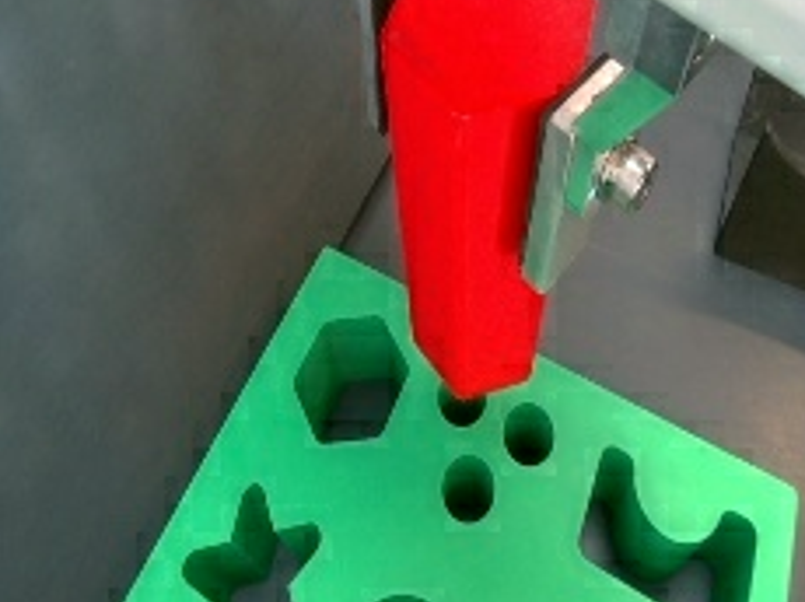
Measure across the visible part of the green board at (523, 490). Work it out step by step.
Physical span ≈ 25.2 cm
Edges: (187, 490), (792, 490)
Span in the image = 792 - 187 = 605 px
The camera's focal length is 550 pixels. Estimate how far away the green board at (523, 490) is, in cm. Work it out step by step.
Depth = focal length · physical span / span in the image = 550 · 25.2 / 605 = 22.9 cm
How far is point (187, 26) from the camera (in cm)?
29.4
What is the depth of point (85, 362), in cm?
25.1
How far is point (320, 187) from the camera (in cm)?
33.7
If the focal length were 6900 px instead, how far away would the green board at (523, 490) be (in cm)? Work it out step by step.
Depth = focal length · physical span / span in the image = 6900 · 25.2 / 605 = 287.4 cm
